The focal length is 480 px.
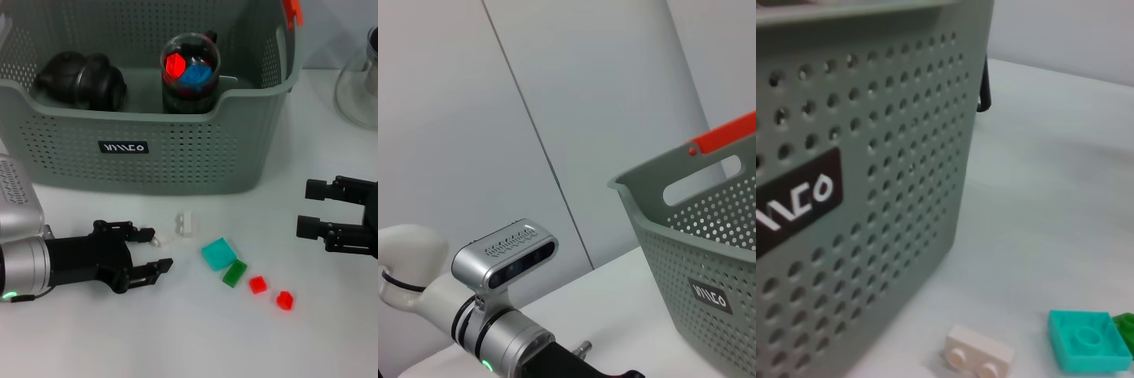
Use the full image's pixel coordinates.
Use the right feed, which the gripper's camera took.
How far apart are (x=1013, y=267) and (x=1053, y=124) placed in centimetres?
28.6

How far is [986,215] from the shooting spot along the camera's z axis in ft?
1.16

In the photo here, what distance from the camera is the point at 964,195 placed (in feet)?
1.24

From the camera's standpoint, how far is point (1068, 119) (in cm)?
57.2

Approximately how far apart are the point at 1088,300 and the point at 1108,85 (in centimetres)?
52.7

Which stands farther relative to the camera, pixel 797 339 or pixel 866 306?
pixel 866 306

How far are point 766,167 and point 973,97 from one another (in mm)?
141

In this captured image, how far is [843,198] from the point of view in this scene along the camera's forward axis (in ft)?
0.54

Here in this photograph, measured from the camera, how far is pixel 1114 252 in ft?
1.08

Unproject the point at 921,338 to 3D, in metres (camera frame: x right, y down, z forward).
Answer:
(-0.012, 0.075, 0.242)

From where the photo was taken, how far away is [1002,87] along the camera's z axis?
0.67 m

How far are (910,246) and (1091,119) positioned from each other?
413 mm

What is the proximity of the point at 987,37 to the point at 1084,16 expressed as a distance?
58.3cm

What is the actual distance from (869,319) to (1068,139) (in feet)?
1.19

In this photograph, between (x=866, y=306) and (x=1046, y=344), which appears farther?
(x=1046, y=344)

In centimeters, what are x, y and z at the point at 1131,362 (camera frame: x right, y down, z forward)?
(9.3, 8.7, 24.3)

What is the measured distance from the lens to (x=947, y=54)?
20.5 cm

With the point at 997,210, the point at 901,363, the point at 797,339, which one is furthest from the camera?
the point at 997,210

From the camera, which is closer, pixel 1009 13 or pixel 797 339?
pixel 797 339

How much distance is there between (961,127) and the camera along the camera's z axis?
24.7cm

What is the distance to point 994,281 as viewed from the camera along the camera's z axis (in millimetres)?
288

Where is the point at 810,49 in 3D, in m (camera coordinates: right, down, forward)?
(-0.036, -0.038, 0.130)

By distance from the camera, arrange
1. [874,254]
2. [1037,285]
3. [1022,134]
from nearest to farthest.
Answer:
[874,254] < [1037,285] < [1022,134]
